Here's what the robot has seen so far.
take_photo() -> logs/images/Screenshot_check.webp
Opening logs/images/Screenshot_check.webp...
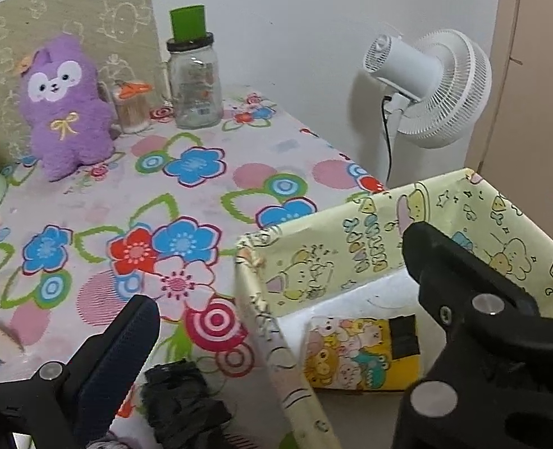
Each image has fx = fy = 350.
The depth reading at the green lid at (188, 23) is 0.417 meters.
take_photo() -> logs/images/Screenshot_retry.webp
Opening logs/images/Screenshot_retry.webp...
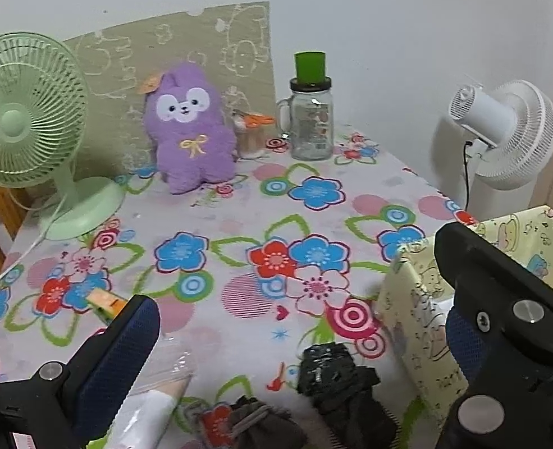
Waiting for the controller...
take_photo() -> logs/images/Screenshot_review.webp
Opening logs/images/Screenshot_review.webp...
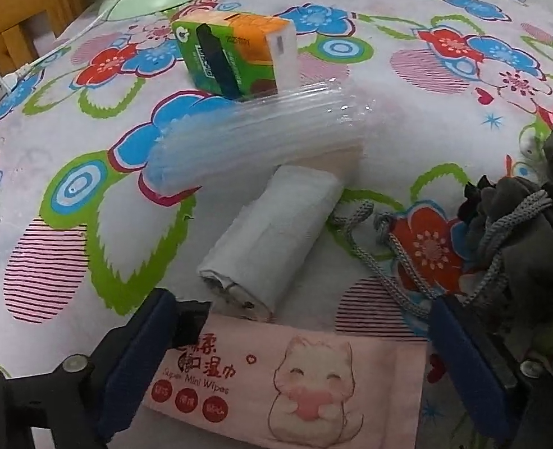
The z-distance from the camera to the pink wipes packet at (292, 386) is 0.095 meters.
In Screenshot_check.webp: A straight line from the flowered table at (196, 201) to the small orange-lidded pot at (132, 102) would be 0.239 meters long.
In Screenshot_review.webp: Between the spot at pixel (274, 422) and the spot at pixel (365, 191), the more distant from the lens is the spot at pixel (365, 191).
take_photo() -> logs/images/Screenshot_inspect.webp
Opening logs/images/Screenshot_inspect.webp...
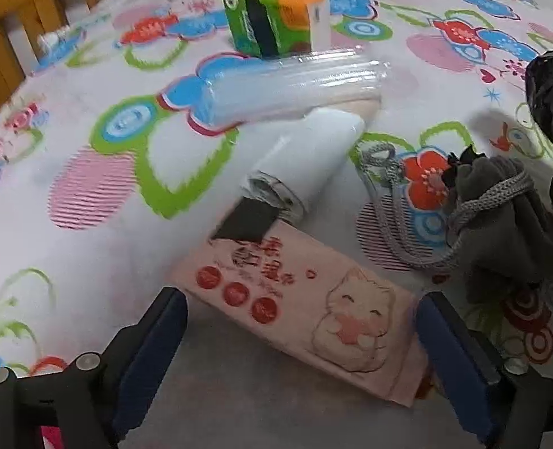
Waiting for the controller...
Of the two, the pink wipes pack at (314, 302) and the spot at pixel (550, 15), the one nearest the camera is the pink wipes pack at (314, 302).
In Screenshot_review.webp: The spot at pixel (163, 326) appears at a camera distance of 0.099 meters.
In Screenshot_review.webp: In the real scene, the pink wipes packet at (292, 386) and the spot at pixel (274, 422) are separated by 0.013 meters, point to point.
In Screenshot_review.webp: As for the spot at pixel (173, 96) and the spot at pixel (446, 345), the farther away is the spot at pixel (173, 96).
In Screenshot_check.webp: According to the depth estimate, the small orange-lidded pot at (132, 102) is 0.492 meters from the camera.
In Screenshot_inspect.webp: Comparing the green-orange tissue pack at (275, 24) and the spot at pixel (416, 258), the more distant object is the green-orange tissue pack at (275, 24).
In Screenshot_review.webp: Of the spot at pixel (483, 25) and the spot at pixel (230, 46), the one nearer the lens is the spot at pixel (230, 46).
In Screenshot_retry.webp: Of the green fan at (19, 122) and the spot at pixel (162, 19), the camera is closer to the green fan at (19, 122).
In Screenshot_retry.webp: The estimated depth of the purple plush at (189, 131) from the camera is 0.529 meters.
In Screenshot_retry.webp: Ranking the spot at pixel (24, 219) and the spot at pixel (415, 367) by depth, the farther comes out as the spot at pixel (24, 219).
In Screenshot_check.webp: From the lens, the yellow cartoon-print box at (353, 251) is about 0.236 meters away.
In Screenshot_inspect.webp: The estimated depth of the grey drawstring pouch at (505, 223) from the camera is 0.103 meters.
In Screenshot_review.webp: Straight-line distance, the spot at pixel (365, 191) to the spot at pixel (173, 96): 0.143 meters.
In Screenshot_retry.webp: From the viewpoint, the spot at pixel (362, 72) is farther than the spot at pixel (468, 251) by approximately 0.606 meters.
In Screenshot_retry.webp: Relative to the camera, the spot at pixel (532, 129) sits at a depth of 0.598 meters.
